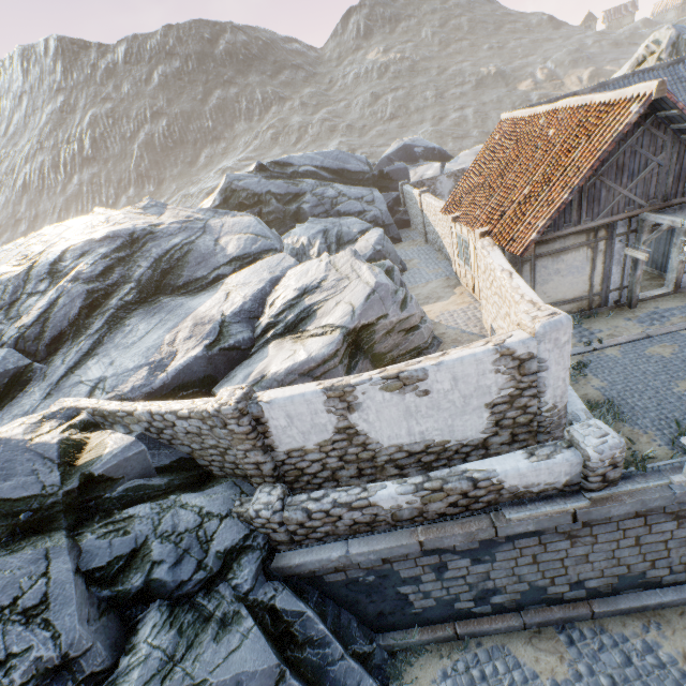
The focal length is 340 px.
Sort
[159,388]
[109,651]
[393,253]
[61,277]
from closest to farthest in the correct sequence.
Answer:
1. [109,651]
2. [159,388]
3. [61,277]
4. [393,253]

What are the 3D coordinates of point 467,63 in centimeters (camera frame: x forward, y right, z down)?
(7569, 2755, -6161)

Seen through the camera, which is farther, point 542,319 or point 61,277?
point 61,277

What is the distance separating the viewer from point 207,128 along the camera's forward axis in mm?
78062

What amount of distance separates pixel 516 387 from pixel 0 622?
8522 millimetres

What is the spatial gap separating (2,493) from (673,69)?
952 inches

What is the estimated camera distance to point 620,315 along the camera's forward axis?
1067 centimetres

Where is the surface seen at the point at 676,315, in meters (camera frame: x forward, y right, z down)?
(9.97, 9.70, -0.79)

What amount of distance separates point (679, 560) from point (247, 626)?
856 centimetres

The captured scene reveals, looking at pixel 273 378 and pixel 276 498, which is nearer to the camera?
pixel 276 498

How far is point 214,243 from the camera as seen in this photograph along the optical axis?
16.9 m

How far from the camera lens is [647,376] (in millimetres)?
8391

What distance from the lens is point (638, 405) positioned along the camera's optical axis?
7777 mm

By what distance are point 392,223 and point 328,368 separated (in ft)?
57.4

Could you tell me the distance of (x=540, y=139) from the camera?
1084cm

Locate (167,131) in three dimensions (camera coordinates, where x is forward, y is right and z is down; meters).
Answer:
(77.00, -39.34, -47.52)

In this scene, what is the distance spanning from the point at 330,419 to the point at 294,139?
2925 inches

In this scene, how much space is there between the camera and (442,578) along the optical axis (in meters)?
7.27

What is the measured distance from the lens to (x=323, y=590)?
7449 millimetres

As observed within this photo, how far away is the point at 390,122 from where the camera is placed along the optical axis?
64750mm

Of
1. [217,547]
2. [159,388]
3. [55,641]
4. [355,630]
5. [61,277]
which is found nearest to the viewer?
[55,641]

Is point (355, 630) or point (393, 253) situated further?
point (393, 253)

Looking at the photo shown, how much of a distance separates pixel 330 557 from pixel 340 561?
23 cm
